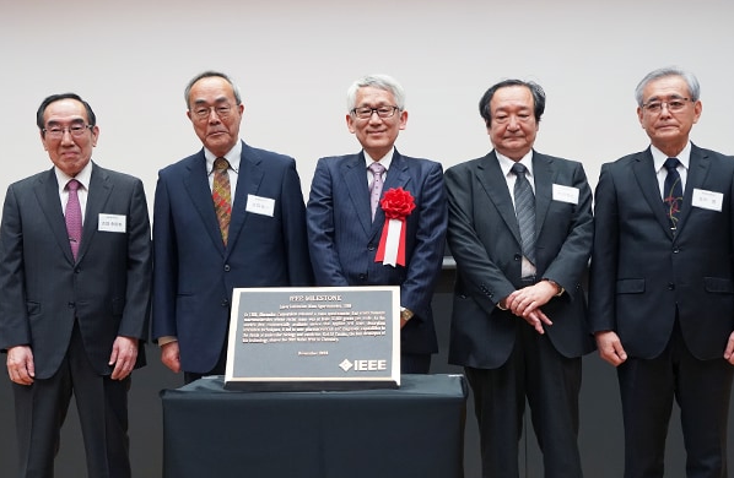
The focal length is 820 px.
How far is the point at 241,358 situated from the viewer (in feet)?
6.98

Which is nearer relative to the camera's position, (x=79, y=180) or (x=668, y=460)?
(x=79, y=180)

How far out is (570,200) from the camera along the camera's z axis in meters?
2.93

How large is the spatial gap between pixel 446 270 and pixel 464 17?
135cm

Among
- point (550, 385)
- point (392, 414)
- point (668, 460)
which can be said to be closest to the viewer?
point (392, 414)

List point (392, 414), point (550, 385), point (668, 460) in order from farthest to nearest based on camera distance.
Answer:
point (668, 460) → point (550, 385) → point (392, 414)

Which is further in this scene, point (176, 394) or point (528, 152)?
point (528, 152)

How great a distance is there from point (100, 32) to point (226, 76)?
184cm

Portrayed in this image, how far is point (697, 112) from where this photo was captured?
9.70 feet

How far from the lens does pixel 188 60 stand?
4.49m

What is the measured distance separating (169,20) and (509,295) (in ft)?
8.88

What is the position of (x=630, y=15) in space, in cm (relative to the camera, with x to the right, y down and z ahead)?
(138, -118, 435)

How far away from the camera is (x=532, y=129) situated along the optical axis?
2957 mm

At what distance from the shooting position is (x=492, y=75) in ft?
14.4

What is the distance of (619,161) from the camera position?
3038 mm

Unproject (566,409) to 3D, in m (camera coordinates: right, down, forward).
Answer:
(0.69, 0.59, 2.84)

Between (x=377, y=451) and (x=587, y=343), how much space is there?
1.13 metres

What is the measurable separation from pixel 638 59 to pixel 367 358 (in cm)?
295

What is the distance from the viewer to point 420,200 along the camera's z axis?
9.49ft

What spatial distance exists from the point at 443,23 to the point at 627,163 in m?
1.75

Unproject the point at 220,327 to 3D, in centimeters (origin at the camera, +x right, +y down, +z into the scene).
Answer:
(-52, 31, 289)

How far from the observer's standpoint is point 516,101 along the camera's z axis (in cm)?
293

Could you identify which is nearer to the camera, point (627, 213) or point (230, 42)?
point (627, 213)
